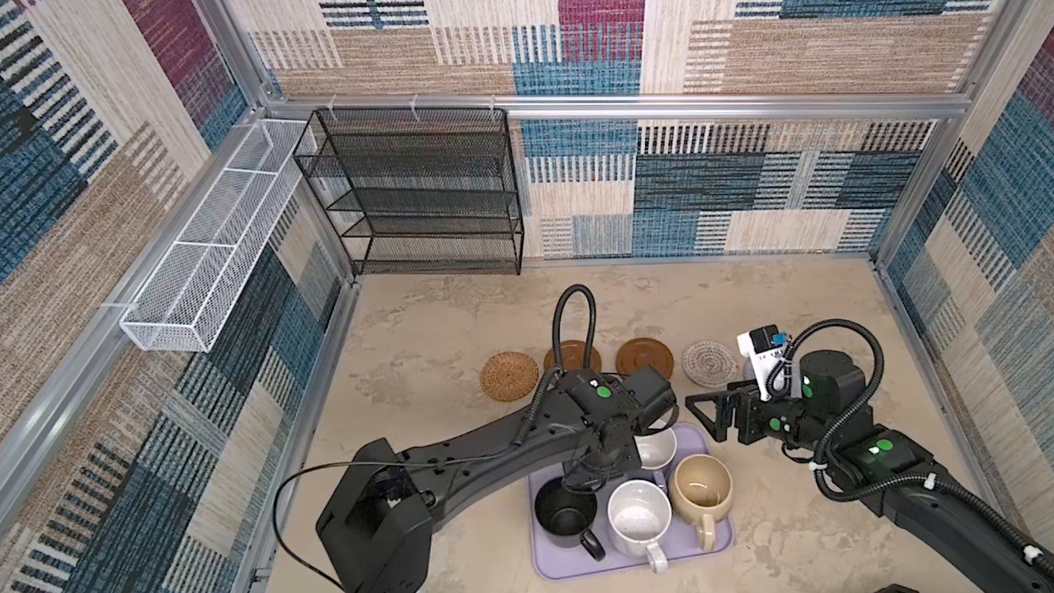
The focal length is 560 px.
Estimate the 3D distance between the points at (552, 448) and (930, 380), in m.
0.884
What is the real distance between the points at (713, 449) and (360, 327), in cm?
72.6
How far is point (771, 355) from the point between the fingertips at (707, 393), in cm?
12.7
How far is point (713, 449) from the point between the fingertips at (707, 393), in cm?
18.2
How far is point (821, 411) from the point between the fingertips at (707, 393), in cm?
19.4
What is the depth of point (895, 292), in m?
1.223
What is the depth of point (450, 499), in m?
0.462
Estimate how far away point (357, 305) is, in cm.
117.8
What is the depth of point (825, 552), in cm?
84.4
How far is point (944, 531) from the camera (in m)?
0.518
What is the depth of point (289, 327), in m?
1.040
